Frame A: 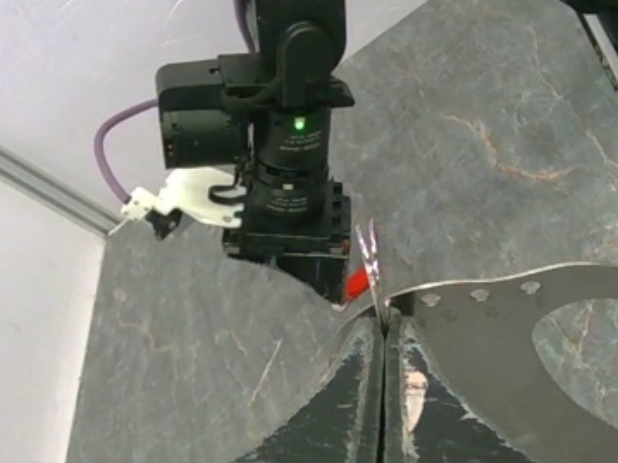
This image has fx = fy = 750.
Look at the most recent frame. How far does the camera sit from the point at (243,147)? About 509 millimeters
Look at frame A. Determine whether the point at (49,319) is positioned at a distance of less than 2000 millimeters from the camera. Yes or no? Yes
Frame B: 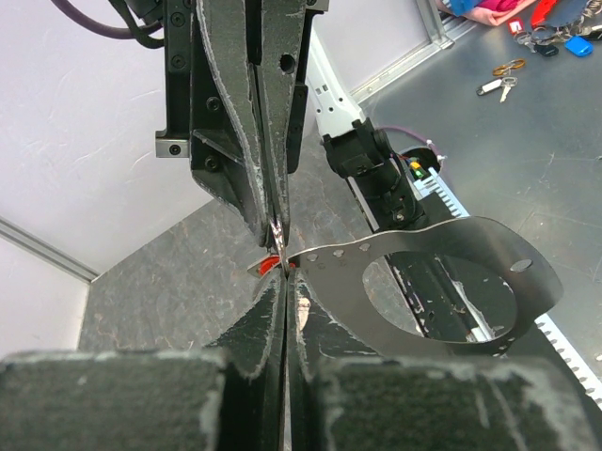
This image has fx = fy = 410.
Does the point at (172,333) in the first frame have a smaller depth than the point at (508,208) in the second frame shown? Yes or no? No
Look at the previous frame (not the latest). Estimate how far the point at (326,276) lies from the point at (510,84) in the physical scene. About 247 millimeters
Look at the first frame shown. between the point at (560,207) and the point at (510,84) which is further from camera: The point at (510,84)
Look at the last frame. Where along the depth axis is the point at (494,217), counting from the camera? About 552 millimeters
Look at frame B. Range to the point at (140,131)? About 841 millimeters
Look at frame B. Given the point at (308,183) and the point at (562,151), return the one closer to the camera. The point at (562,151)
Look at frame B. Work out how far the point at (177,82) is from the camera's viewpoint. About 200 millimeters
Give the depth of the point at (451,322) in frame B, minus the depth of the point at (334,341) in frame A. -158 millimeters
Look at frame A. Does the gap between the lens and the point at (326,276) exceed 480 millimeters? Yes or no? Yes
